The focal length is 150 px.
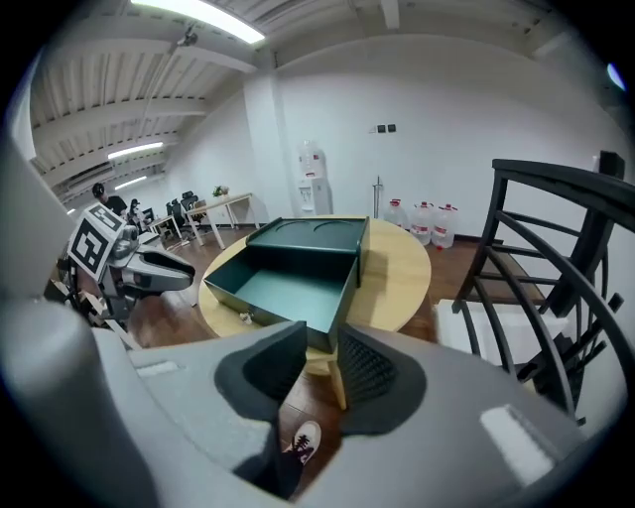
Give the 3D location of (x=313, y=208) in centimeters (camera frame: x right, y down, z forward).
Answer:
(-10.9, -51.7, 179.7)

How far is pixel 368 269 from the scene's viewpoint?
0.278 meters

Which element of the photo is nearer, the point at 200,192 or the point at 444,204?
the point at 444,204

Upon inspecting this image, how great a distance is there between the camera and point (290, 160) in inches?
72.05

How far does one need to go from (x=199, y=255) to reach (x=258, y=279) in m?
2.627

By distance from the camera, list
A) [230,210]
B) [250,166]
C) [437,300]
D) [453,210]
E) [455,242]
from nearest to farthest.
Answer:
[437,300]
[453,210]
[455,242]
[250,166]
[230,210]

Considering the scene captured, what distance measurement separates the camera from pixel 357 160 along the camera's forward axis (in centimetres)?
158.9

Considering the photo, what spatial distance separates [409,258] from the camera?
287 millimetres

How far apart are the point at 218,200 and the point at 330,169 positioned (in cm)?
191.5

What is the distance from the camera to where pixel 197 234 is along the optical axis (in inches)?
92.83

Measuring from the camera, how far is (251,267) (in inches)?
12.04

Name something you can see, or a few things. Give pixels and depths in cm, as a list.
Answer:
- drawer [288,288]: 26.0 cm

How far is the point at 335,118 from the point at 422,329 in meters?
2.194

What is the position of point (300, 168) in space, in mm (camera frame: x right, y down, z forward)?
(-295, -1122, 1862)

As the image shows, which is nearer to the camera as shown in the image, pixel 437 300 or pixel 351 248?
pixel 351 248

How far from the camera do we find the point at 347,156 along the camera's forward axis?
1608mm

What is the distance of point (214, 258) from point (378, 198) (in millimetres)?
2416

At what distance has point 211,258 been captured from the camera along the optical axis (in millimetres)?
1939
